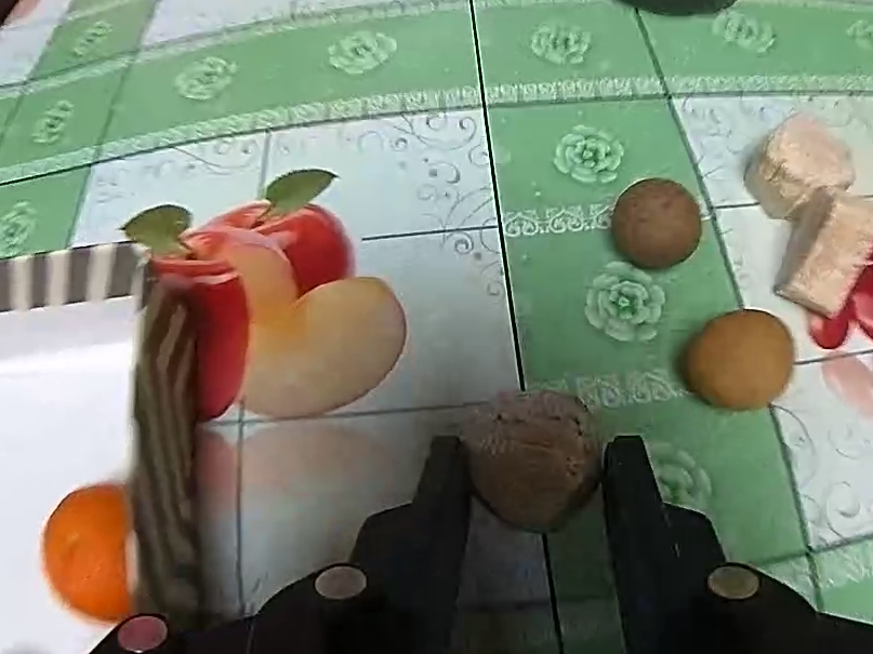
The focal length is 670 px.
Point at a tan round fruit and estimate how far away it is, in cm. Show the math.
Position in the image: (738, 362)
Endpoints: (738, 310), (738, 409)
Span in pixels = 409 - 310 = 99 px
True span ≈ 2.2 cm
Distance from the camera = focal length * true span / span in pixels = 670 * 2.2 / 99 = 14.9 cm
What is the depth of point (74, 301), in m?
0.13
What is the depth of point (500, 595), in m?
0.13
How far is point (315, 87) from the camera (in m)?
0.20
